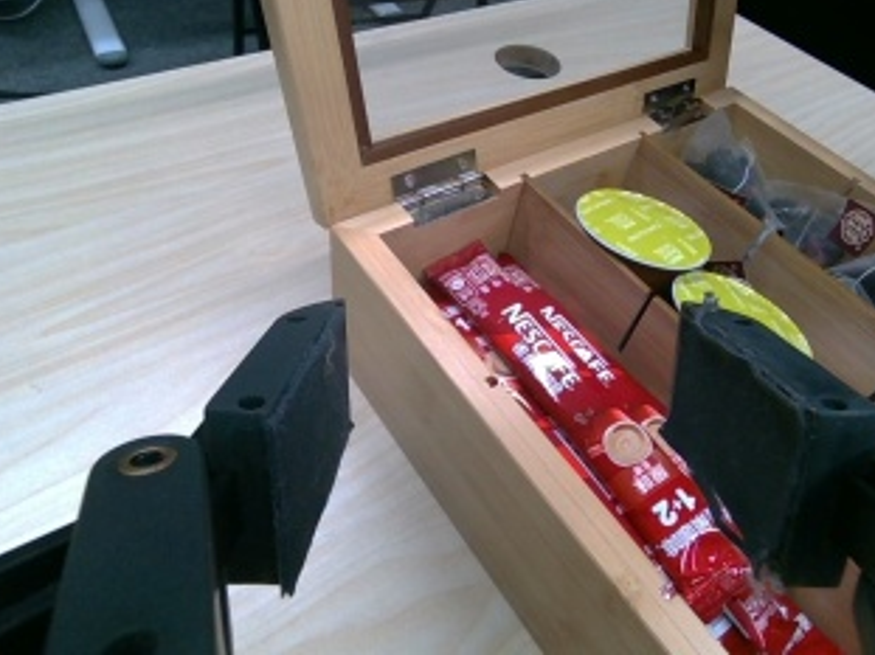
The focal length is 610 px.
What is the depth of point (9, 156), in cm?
31.7
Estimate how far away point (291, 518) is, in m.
0.076
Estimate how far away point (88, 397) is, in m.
0.237
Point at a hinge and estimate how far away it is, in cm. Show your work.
Location: (443, 186)
Endpoints: (436, 164), (452, 212)
Apparent size = sqrt((452 - 436)^2 + (212 - 164)^2) = 51 px
Real size: about 1.9 cm
Distance from the camera = focal length * real size / apparent size = 610 * 1.9 / 51 = 22.7 cm
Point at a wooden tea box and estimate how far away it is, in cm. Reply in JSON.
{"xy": [426, 125], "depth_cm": 22.4}
